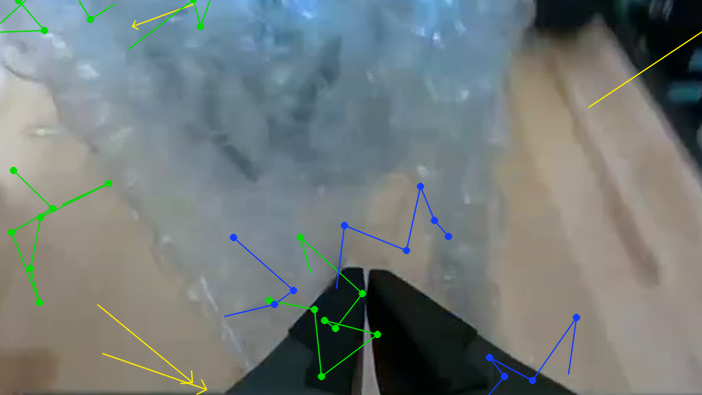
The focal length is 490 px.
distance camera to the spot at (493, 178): 30 centimeters
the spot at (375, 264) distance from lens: 26 centimeters
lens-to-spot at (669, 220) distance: 30 centimeters
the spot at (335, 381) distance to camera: 6 centimeters
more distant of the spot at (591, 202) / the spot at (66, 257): The spot at (591, 202)
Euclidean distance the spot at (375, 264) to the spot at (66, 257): 16 centimeters
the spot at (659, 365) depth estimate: 24 centimeters
